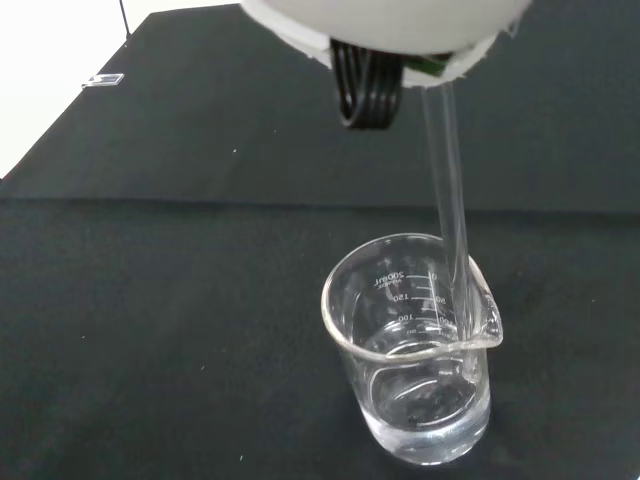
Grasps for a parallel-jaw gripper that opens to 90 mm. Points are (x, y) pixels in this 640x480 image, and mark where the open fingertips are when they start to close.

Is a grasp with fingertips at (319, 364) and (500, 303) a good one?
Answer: Yes

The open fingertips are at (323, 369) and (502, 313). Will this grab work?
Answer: Yes

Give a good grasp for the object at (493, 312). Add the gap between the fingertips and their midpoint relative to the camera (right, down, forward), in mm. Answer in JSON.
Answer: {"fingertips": [[312, 349], [515, 312]], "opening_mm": 90, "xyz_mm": [39, 40, 270]}

